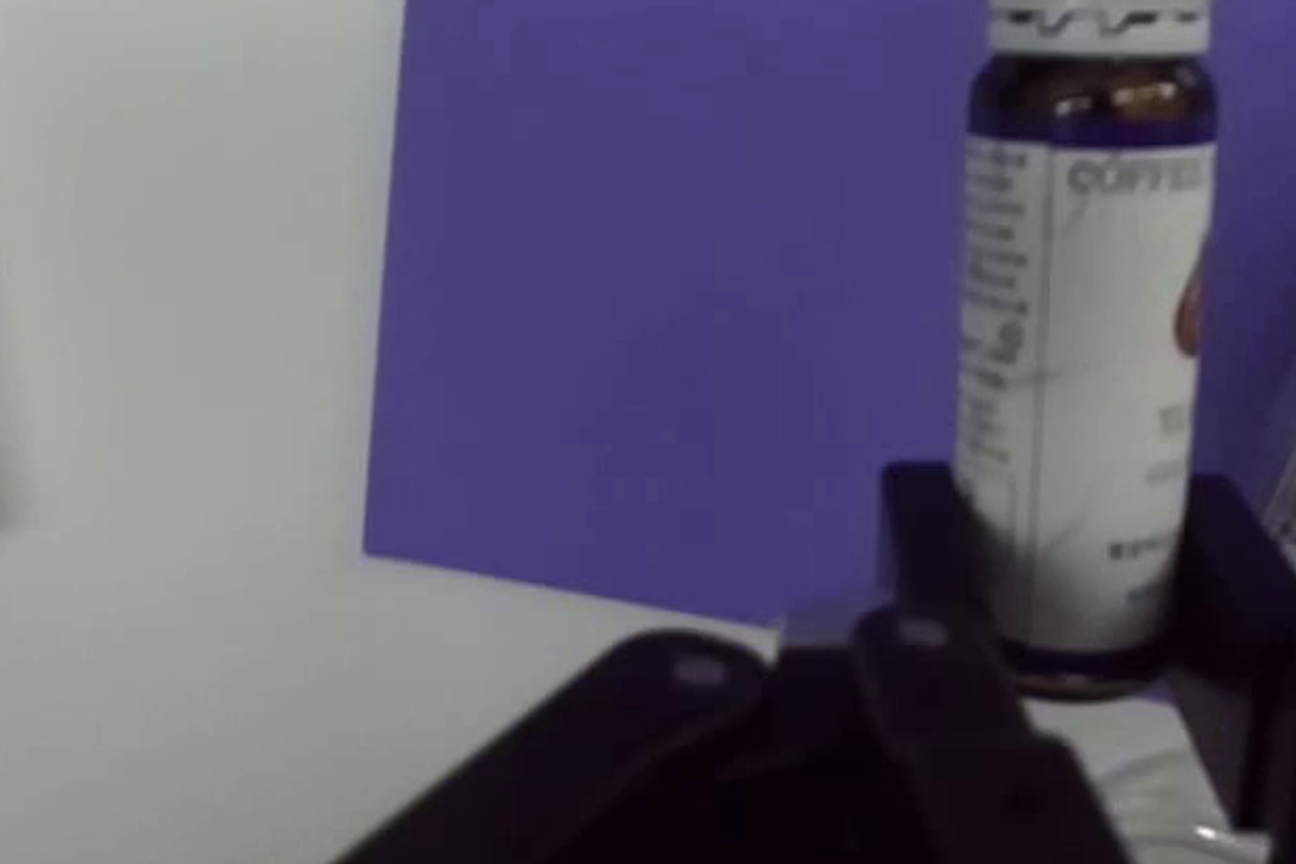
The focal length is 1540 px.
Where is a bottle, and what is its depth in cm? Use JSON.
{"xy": [1092, 112], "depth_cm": 13.9}
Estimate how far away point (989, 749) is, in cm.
10.4
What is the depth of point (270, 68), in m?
0.29
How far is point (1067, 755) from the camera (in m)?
0.10
